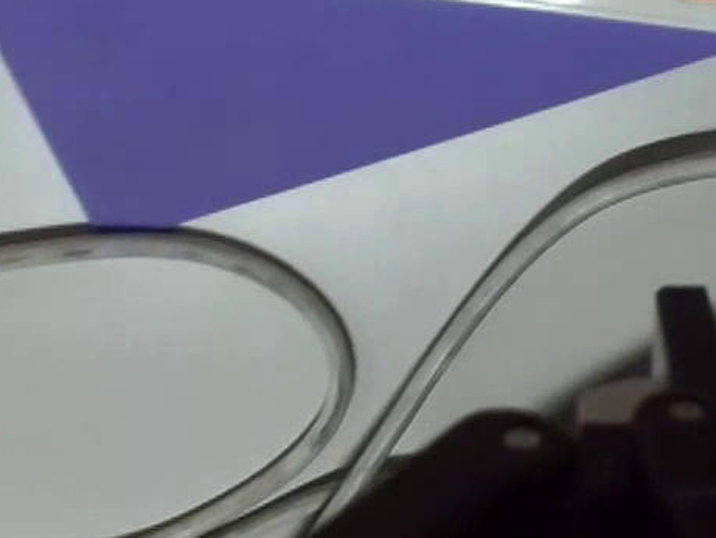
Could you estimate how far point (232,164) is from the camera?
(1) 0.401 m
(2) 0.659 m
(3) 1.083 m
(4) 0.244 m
(1) 0.401 m
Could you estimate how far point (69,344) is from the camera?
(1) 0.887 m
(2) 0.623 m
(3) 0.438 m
(3) 0.438 m
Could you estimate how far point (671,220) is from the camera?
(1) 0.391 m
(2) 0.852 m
(1) 0.391 m
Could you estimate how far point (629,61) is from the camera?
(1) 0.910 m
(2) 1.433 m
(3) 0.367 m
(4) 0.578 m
(3) 0.367 m
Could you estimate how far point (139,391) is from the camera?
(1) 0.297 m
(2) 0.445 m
(2) 0.445 m
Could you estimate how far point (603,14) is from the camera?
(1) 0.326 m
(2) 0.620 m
(1) 0.326 m
